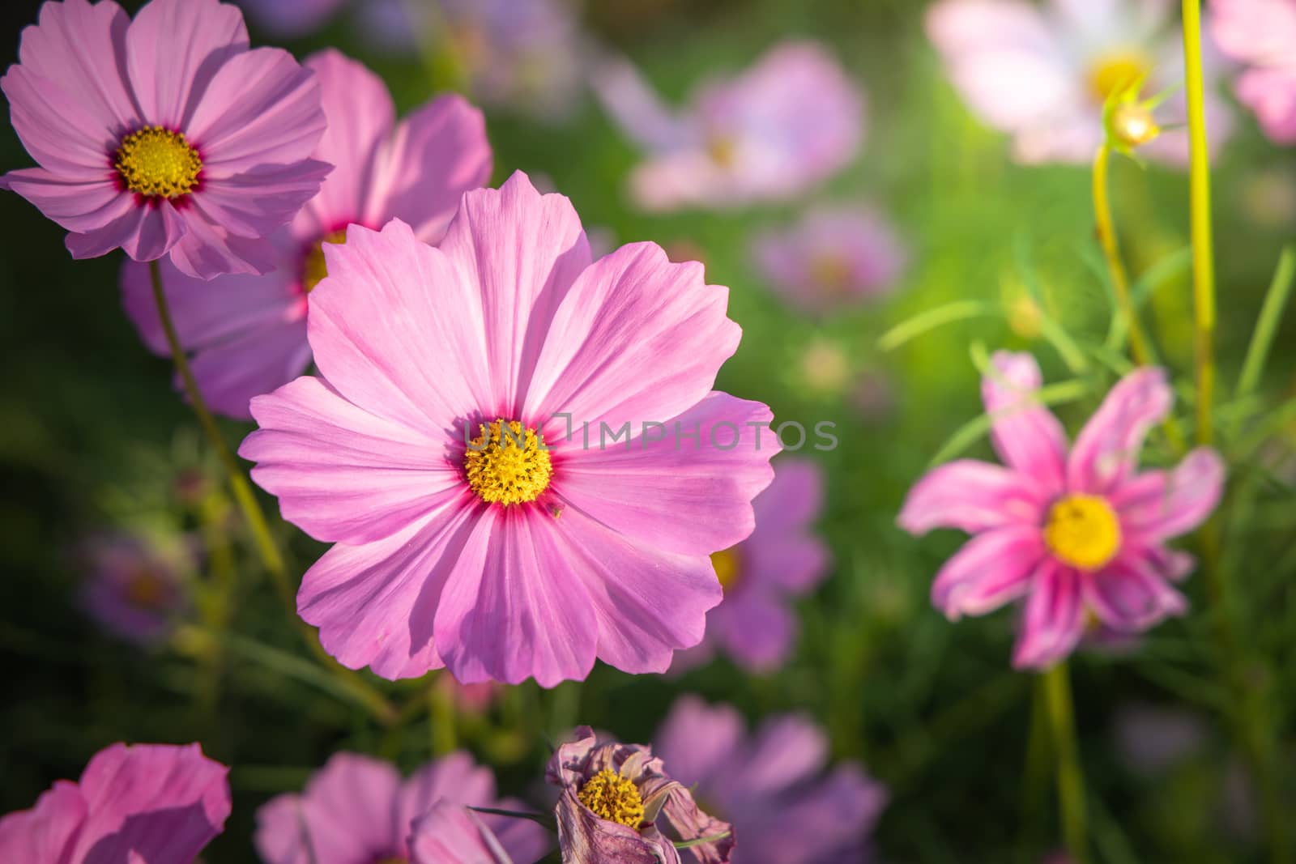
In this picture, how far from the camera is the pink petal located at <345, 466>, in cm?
17.7 centimeters.
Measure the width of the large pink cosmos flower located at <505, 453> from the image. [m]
0.072 meters.
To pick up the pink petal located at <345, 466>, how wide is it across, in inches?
0.7 inches.
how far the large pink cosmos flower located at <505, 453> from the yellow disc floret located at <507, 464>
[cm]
0.2 centimeters.
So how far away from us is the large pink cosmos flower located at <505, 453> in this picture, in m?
0.182 meters.
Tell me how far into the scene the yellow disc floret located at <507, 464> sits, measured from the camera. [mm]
181 millimeters.
